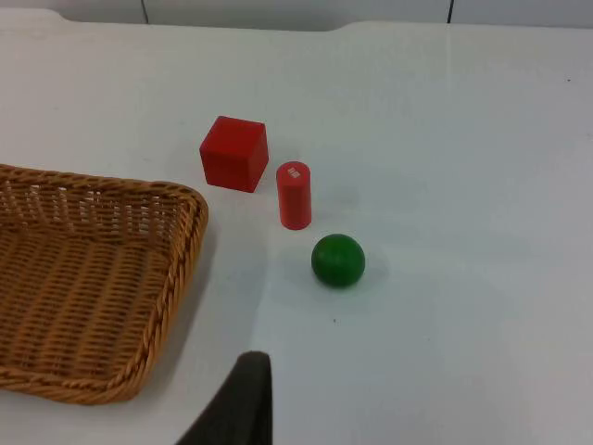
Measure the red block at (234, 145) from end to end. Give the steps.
True size ≈ 6.6 cm
Edge pixels: (227, 188), (240, 119)
Size in pixels = √((240 - 227)² + (188 - 119)²) = 70 px
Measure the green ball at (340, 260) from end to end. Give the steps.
True size ≈ 4.2 cm
Edge pixels: (311, 260), (364, 260)
Size in pixels = 364 - 311 = 53 px
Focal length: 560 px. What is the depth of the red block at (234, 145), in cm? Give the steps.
Depth = focal length × true size / size in pixels = 560 × 6.6 / 70 = 52.8 cm
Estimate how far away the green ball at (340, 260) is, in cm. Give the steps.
Depth = focal length × true size / size in pixels = 560 × 4.2 / 53 = 44.4 cm
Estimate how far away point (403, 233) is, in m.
0.502
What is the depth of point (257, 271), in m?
0.480
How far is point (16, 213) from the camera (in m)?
0.491
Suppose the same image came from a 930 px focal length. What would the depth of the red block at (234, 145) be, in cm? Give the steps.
Depth = focal length × true size / size in pixels = 930 × 6.6 / 70 = 87.7 cm
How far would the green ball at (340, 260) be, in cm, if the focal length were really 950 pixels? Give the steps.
Depth = focal length × true size / size in pixels = 950 × 4.2 / 53 = 75.3 cm
